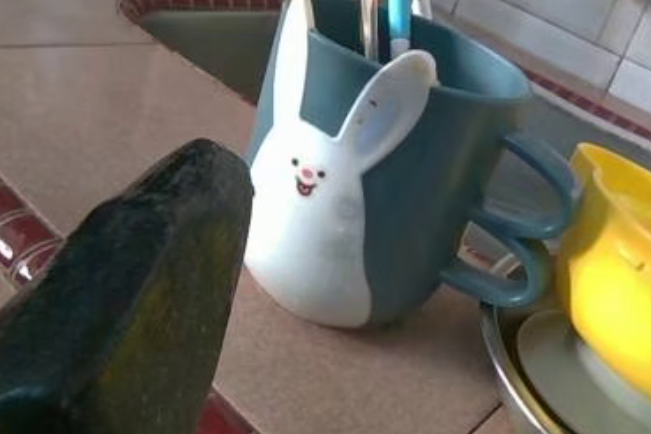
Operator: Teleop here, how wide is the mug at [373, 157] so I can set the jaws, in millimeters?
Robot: 102 millimeters
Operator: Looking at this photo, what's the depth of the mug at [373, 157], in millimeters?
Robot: 199 millimeters, roughly.
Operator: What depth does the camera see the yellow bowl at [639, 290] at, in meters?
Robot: The camera is 0.200 meters from the yellow bowl at [639, 290].
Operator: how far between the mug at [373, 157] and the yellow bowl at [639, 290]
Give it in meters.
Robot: Somewhere around 0.084 meters.
